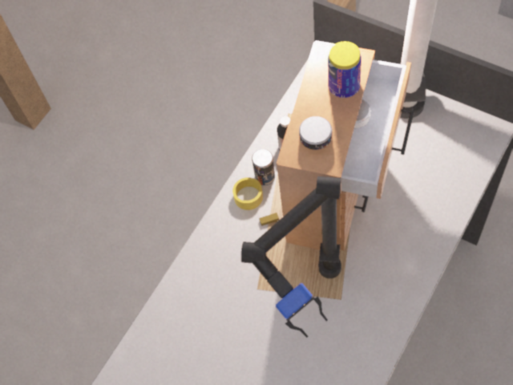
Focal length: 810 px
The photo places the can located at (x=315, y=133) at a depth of 2.06 meters.
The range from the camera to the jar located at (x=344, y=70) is 2.04 meters.
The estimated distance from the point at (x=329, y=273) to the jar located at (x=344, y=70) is 0.64 meters.
